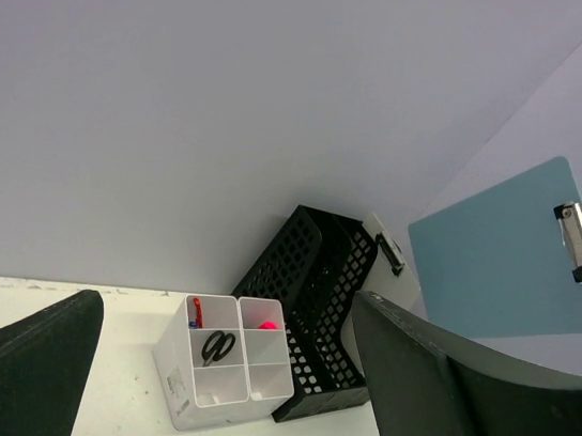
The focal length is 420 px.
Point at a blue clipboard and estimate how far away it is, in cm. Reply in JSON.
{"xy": [492, 261], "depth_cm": 60.3}
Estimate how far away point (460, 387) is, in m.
0.08
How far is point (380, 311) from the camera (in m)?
0.12
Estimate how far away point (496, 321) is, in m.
0.59
